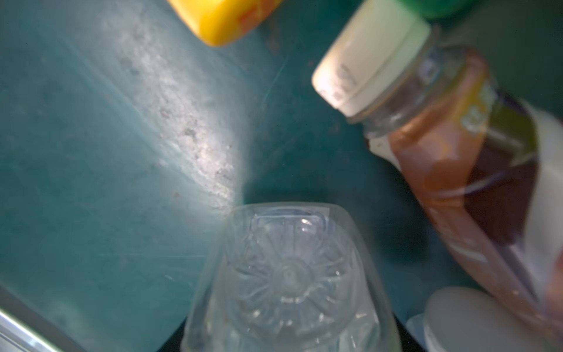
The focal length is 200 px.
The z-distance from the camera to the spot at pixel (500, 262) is 2.4 inches.
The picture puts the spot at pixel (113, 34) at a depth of 2.8 inches.
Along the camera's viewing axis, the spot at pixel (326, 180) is 3.8 inches out.
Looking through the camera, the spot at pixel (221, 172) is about 3.6 inches away.
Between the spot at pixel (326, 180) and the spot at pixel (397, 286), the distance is 3.5 inches.
